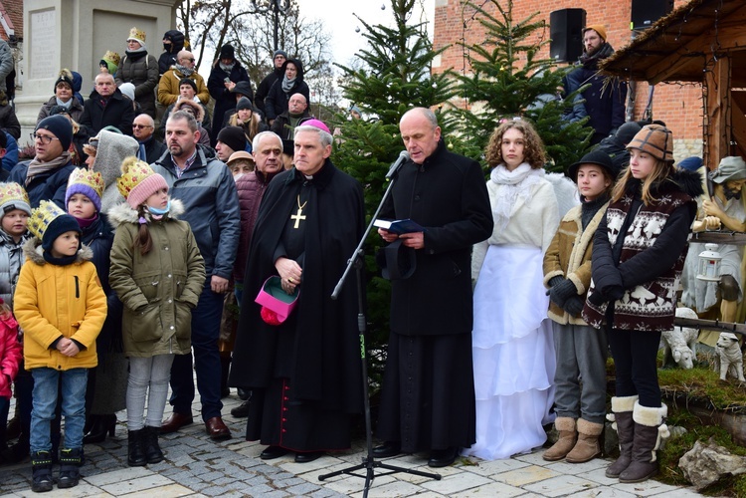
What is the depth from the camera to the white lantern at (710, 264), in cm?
658.2
